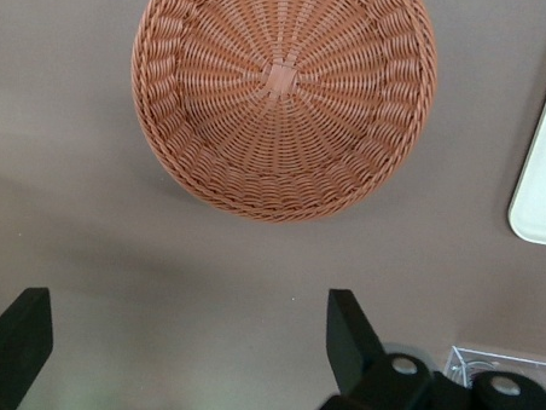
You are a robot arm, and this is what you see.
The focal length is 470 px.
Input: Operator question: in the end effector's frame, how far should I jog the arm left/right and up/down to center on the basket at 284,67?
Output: Right: 7.3 cm, up: 7.8 cm
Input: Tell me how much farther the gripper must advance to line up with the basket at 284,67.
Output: 34.3 cm
